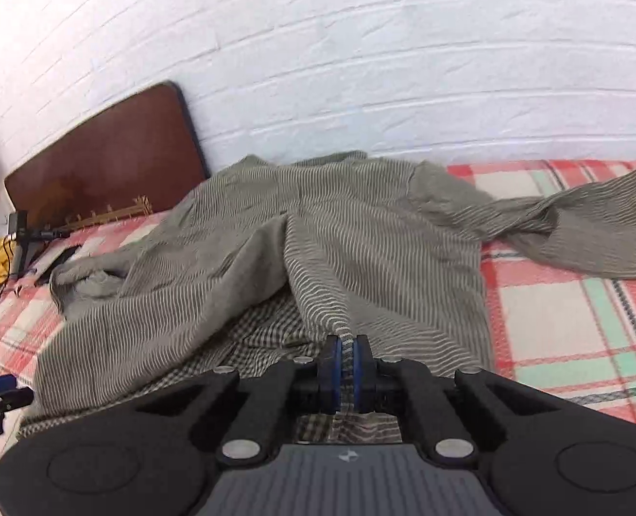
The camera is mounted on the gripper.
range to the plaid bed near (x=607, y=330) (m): 0.205
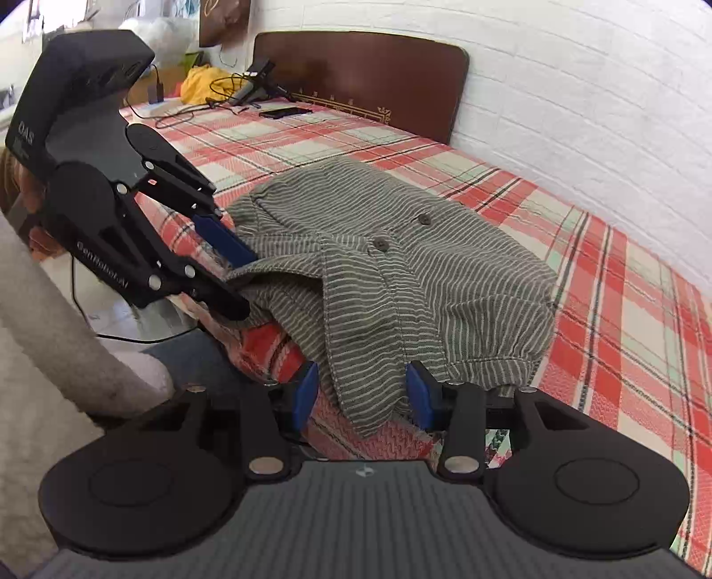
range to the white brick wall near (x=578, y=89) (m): 0.474
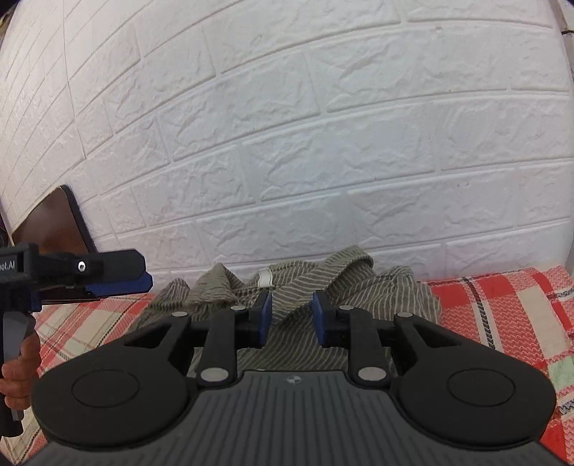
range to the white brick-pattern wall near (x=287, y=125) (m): 0.255
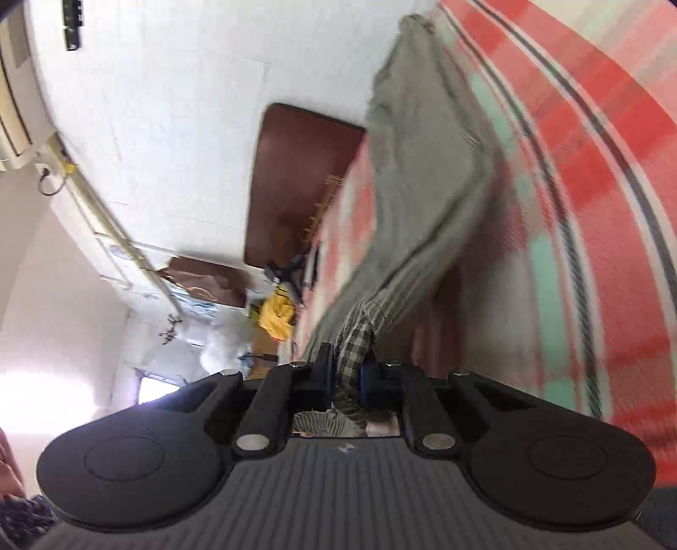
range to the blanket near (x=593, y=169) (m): 0.130
